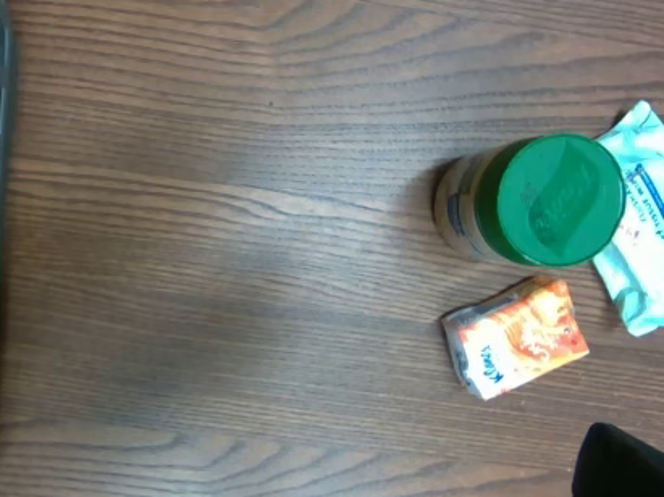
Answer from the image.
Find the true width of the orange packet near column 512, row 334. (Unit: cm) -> 5.3 cm
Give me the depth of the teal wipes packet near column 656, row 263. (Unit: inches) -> 12.4 in
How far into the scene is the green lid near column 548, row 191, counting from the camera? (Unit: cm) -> 23.8 cm
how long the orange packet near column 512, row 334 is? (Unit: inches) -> 3.0 in
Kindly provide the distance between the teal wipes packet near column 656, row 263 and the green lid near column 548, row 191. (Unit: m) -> 0.137 m
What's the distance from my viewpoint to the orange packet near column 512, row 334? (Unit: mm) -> 316 mm
